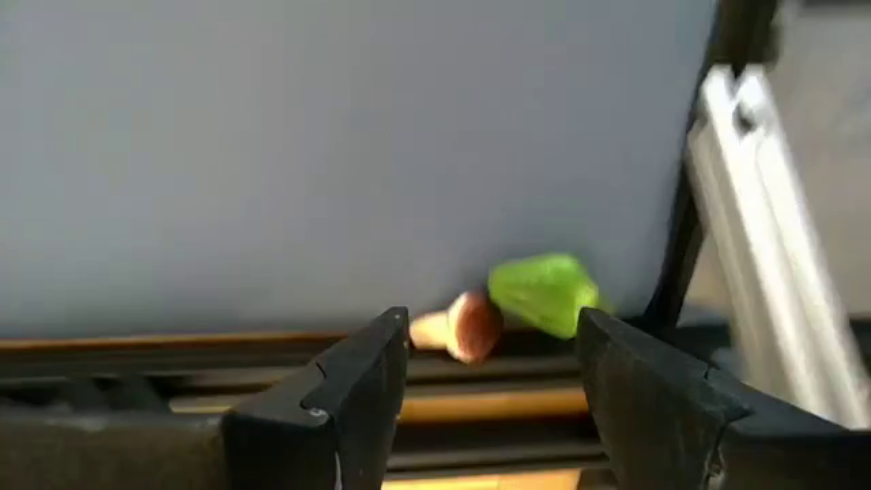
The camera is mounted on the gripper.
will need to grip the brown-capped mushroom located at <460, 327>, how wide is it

2.4 centimeters

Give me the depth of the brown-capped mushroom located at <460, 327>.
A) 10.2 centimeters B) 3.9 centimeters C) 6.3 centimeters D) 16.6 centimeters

D

